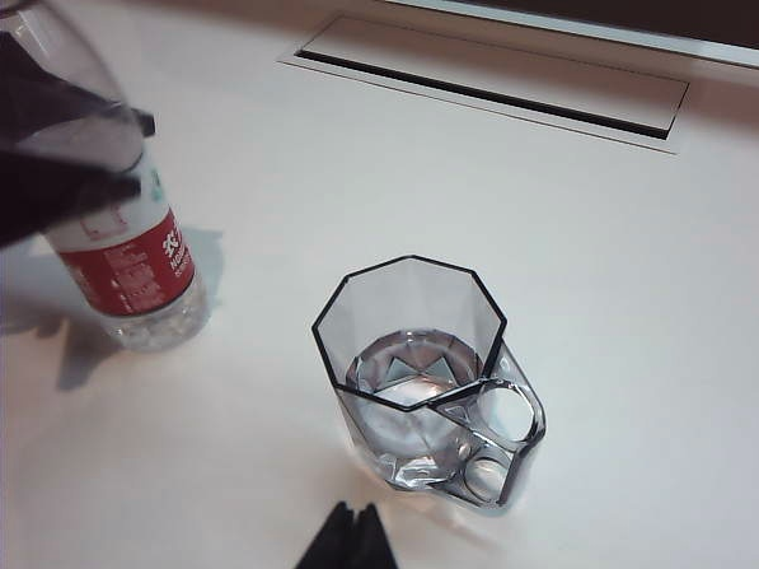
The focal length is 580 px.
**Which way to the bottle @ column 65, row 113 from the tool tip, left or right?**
Left.

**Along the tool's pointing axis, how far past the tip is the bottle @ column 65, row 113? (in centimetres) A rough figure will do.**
20 cm.

